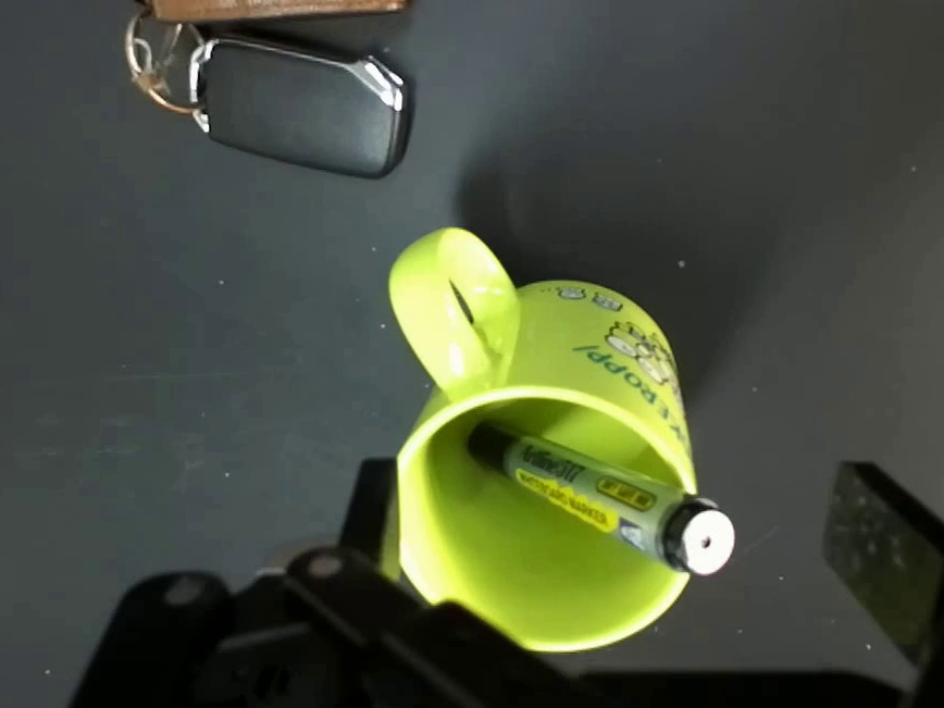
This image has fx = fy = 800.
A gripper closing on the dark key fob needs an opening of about 0.036 meters.
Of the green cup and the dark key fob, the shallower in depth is the green cup.
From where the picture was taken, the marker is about 0.189 meters away.
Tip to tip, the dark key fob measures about 0.074 meters.
